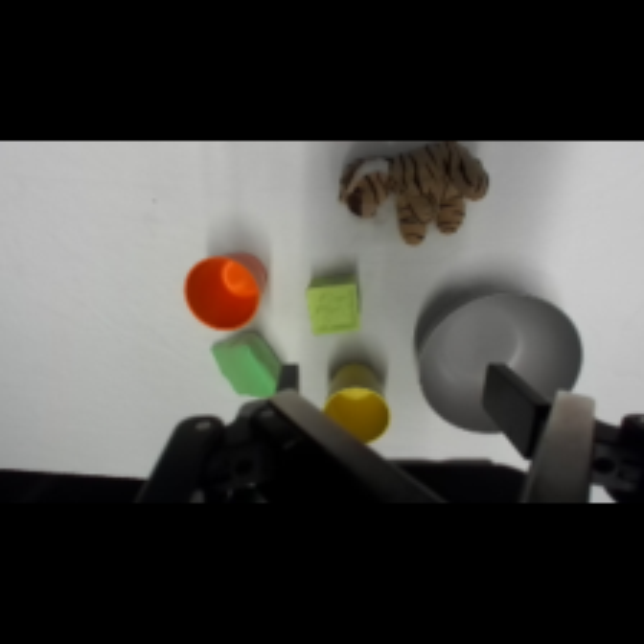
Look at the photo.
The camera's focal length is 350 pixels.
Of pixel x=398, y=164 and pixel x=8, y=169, pixel x=398, y=164 is higher.
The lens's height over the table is 42.7cm.
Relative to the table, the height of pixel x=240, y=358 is 4.4cm.
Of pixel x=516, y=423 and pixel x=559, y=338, pixel x=516, y=423 is higher.
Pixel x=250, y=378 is 4.7cm above the table.
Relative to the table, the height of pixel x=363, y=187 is 4.0cm.
